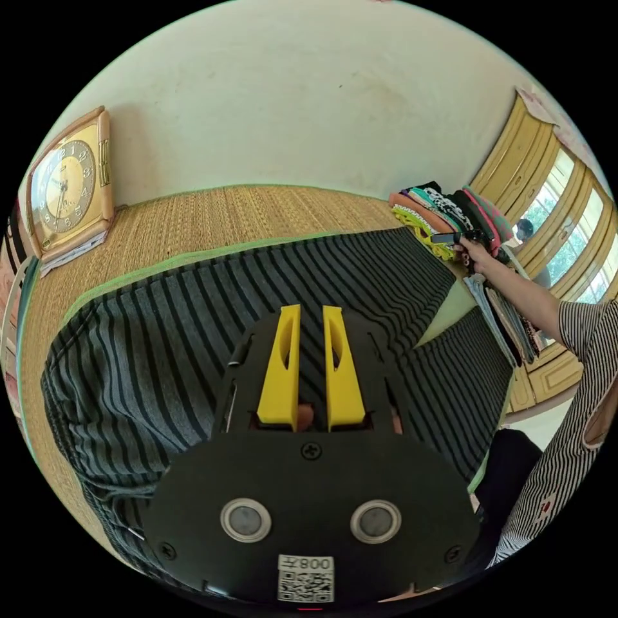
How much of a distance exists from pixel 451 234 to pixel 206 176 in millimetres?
961

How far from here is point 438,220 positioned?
624 millimetres

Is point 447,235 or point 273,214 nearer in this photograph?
point 273,214

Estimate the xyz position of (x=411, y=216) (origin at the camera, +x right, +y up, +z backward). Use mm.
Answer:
(459, 462, -693)

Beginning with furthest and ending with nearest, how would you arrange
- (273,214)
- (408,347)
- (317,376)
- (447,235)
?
(447,235), (273,214), (408,347), (317,376)

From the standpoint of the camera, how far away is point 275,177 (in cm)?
51.4

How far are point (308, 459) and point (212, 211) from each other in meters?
0.536

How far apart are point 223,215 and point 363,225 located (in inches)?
17.18

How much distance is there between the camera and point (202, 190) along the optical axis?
419mm

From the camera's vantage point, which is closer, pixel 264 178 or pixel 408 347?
pixel 408 347

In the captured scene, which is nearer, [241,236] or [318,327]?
[318,327]

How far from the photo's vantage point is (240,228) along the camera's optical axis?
0.379 meters

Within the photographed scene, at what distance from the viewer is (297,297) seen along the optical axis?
0.944ft

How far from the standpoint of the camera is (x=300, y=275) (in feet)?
1.032

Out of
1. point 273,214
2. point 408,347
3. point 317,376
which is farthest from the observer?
point 273,214

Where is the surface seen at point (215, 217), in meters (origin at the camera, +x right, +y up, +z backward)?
(-0.245, 0.249, -0.378)

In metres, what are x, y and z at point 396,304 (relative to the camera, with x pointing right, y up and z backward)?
(0.176, 0.025, -0.355)

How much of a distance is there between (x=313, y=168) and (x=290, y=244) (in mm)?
450

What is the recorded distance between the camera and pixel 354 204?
634mm

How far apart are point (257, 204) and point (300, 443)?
56.0 cm

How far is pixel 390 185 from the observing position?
746 millimetres

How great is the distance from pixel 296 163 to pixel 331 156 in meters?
0.147

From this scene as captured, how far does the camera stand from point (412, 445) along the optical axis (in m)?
0.046
